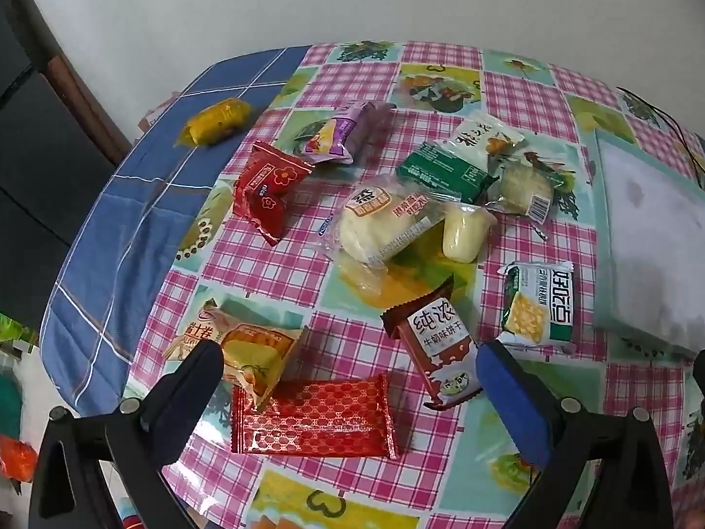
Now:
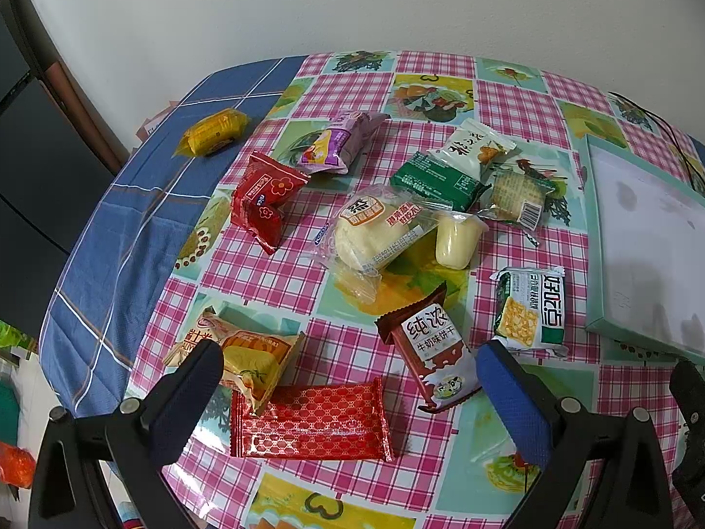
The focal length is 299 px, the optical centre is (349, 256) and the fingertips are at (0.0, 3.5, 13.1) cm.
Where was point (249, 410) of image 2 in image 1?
[250, 406]
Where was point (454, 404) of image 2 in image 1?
[460, 401]
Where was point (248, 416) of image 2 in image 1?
[250, 412]
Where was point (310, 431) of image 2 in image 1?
[312, 428]
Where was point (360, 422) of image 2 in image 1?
[365, 418]
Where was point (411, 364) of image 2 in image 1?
[417, 359]
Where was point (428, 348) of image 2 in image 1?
[435, 343]
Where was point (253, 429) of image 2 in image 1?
[255, 425]
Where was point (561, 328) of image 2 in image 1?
[569, 325]
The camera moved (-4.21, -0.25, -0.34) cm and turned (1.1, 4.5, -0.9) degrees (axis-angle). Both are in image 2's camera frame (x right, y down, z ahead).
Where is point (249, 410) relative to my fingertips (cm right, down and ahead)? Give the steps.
Match in image 1: (250, 406)
Lens distortion: too large to triangulate
Depth by eye ~ 19.1 cm
Right of the camera ~ -7.4 cm
Down from the camera ~ 11.4 cm
Offset = (right, down, depth) - fingertips = (-7.4, 11.4, 19.1) - (0.0, 3.5, 13.1) = (-7.4, 7.9, 6.0) cm
Is that point where the fingertips would close? no
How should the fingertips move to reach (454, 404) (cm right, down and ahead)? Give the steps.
Match in image 1: (460, 401)
Lens distortion: too large to triangulate
Depth by eye ~ 16.4 cm
Right of the camera ~ 6.6 cm
Down from the camera ~ 9.4 cm
Offset = (right, down, depth) - fingertips = (6.6, 9.4, 16.4) - (0.0, 3.5, 13.1) = (6.6, 5.9, 3.3) cm
Is that point where the fingertips would close? no
